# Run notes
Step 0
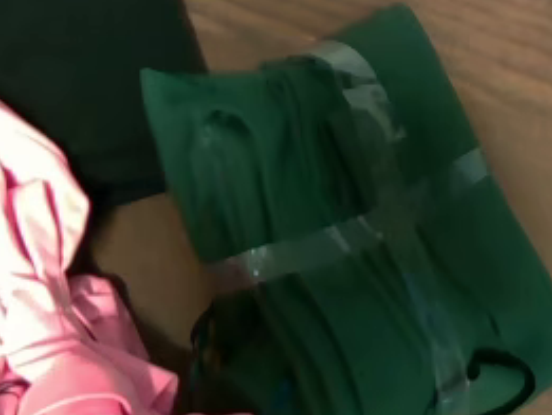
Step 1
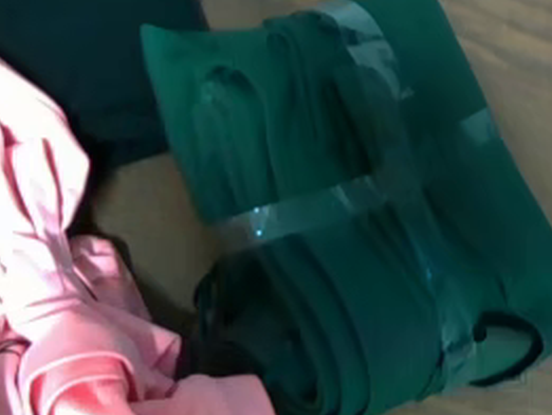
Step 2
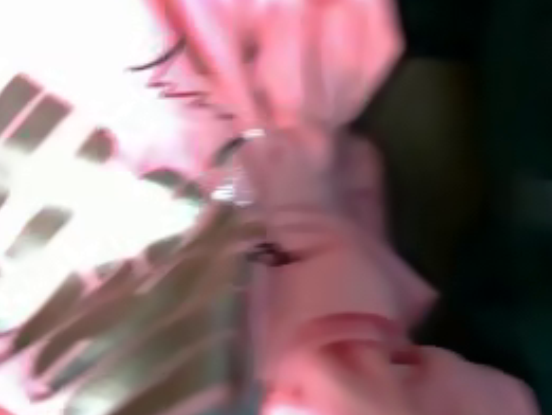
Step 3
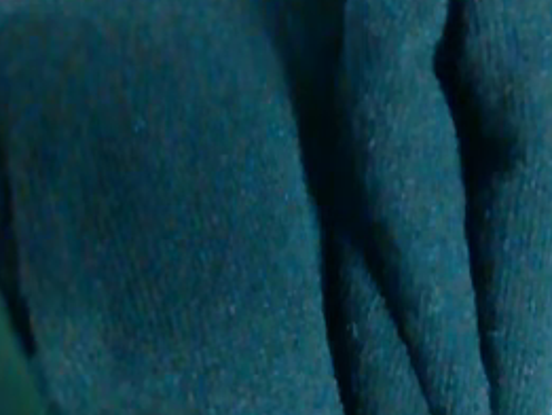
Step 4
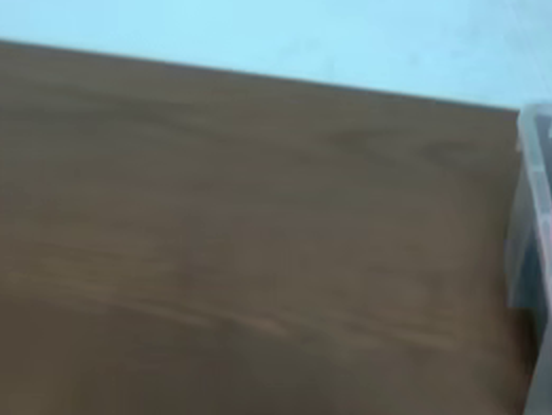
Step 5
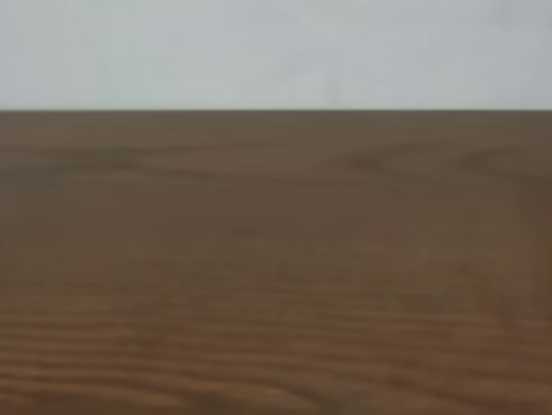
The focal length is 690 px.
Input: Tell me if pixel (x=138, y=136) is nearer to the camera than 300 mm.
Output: nope
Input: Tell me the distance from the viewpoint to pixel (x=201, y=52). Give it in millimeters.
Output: 608 mm
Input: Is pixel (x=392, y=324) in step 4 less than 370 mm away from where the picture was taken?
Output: nope
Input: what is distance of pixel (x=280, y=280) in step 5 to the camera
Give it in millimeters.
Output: 406 mm
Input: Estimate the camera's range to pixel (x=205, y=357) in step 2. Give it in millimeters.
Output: 154 mm
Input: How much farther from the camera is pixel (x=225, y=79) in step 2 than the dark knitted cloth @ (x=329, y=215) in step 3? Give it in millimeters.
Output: 109 mm
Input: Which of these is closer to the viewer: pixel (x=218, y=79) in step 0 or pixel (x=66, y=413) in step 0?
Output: pixel (x=66, y=413) in step 0
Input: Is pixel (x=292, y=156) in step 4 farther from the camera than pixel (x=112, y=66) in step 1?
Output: yep
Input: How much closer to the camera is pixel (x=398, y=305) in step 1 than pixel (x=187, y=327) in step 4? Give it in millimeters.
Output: 264 mm
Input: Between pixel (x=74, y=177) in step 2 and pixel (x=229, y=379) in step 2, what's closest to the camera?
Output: pixel (x=229, y=379) in step 2
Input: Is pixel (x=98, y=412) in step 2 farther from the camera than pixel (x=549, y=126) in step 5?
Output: nope
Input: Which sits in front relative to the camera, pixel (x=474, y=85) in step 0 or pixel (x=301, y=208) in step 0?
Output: pixel (x=301, y=208) in step 0
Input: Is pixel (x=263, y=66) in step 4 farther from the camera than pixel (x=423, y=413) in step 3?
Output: yep
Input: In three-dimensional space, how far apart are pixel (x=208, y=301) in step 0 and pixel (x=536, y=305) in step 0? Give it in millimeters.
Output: 132 mm
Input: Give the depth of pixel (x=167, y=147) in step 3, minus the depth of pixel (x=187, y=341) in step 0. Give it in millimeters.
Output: -207 mm
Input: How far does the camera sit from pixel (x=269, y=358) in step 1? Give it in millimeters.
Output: 230 mm
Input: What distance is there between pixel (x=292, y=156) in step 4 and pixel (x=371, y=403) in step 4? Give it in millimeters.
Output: 276 mm
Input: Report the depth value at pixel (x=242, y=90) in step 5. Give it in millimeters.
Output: 619 mm
